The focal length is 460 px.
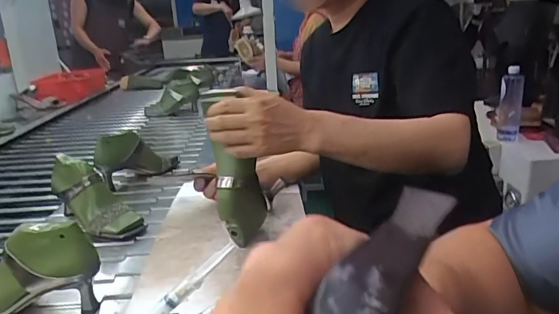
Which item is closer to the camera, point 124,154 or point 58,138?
point 124,154

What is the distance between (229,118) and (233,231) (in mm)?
192

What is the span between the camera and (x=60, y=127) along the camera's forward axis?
203.2cm

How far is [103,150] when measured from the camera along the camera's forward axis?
1.15 meters

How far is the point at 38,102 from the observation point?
2222 mm

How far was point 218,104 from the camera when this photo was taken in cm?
65.0

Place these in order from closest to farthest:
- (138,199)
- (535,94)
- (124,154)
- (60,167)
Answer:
(60,167), (138,199), (124,154), (535,94)

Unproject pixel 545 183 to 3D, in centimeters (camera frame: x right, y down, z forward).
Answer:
(76.7, 7.7, 132.5)

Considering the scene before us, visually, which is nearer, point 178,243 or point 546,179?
point 178,243

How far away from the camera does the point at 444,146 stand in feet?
2.38

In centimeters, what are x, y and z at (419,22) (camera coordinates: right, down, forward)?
(23.7, -22.8, 78.0)

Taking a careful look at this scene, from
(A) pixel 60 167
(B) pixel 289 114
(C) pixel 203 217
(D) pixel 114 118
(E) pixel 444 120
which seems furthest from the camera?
(D) pixel 114 118

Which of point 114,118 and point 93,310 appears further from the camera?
point 114,118

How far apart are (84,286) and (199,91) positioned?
166.6cm

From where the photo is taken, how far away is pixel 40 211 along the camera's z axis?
42.96 inches

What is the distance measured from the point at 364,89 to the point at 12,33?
2096 millimetres

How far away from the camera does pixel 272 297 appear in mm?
127

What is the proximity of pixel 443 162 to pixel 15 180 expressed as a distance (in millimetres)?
1120

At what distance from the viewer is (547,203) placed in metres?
0.34

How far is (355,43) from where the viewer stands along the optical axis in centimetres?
93.0

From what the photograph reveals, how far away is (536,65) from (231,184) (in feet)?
4.54

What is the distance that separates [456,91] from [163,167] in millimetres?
794

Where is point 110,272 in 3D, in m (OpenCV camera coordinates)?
(-0.291, 0.200, 0.794)
